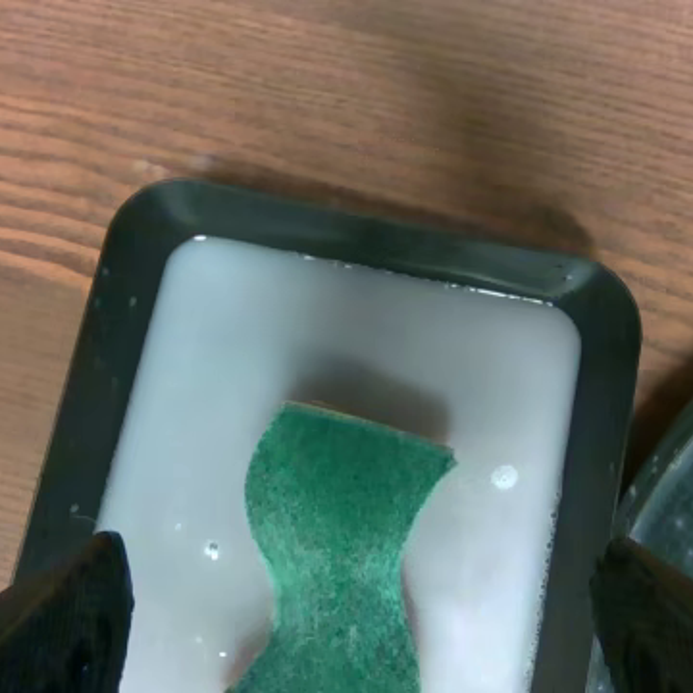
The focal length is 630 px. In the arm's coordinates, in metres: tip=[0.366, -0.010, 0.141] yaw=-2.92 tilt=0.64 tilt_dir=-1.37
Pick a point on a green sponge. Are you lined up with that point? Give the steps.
Green sponge: at (341, 539)
Going straight down, the gripper lands at: (357, 511)
Error right in the image ≈ -0.005 m
Error up in the image ≈ -0.009 m
Image right, in the arm's axes = (cos(yaw), sin(yaw)) = (cos(-2.92), sin(-2.92)) = (-0.976, -0.220)
Image up, in the arm's axes = (-sin(yaw), cos(yaw)) = (0.220, -0.976)
Move = error right · image right + error up · image up = -0.005 · (-0.976, -0.220) + (-0.009) · (0.220, -0.976) = (0.003, 0.010) m
Goal = tip + move = (0.366, -0.010) + (0.003, 0.010) = (0.369, 0.000) m
Length of the move = √(0.003² + 0.010²) = 0.010 m
Lined up (within 0.02 m)? 0.010 < 0.02, so yes
